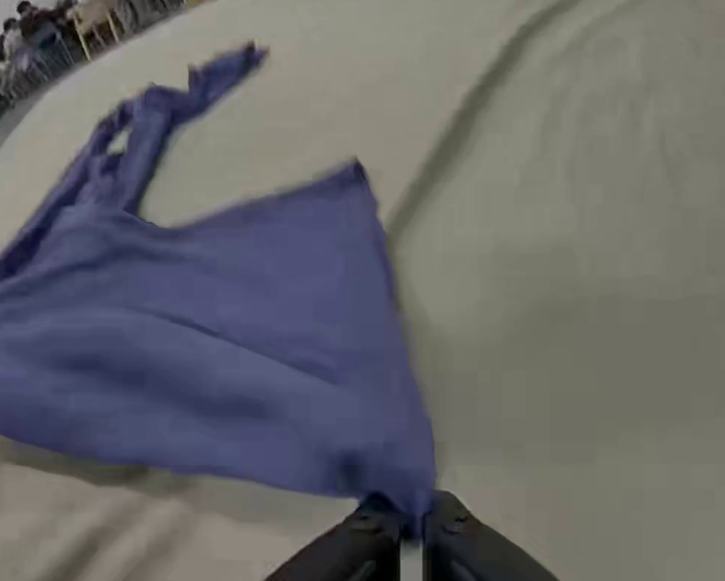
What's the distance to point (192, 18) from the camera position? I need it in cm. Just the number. 86.9
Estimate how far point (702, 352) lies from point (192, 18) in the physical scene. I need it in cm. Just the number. 116.9
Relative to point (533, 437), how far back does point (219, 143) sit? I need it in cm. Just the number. 22.1
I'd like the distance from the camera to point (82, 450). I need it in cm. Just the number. 23.3
